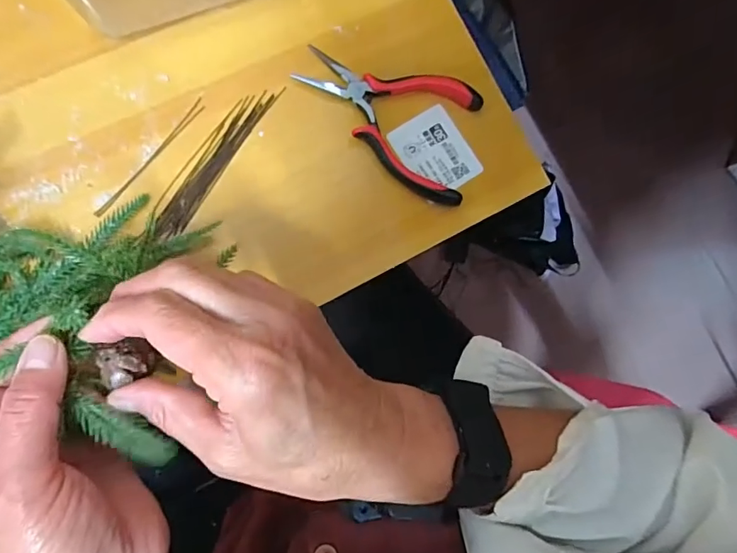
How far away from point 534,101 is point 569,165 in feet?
0.528

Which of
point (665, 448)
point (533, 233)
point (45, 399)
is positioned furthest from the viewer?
point (533, 233)

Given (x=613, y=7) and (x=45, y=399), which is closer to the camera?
(x=45, y=399)

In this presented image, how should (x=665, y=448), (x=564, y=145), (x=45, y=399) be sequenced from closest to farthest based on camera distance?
(x=45, y=399), (x=665, y=448), (x=564, y=145)

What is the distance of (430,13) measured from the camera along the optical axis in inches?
14.06

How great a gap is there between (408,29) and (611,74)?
0.775 m

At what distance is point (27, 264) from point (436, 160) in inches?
10.57

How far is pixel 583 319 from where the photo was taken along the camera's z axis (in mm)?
905

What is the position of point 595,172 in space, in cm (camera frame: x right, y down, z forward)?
(47.0, -21.7, 104.7)

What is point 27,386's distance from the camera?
0.569ft

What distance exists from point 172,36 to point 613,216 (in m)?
0.965

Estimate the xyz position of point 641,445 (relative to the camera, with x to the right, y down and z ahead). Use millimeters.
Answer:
(135, 84, 250)

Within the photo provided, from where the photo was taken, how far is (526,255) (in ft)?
2.879

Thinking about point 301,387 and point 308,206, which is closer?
point 301,387

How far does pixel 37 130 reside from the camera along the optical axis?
30.3 cm

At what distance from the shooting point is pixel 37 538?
16.4 cm

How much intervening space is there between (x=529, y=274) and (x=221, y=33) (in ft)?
2.283

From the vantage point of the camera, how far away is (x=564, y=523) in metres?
0.237

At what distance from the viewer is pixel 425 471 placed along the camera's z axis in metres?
0.212

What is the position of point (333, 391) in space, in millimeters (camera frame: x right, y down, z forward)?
(-14, 46, 194)

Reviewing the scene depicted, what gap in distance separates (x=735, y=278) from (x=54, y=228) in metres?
1.159

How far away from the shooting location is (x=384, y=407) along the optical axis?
0.215 metres

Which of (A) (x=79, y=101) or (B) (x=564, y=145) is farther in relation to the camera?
(B) (x=564, y=145)
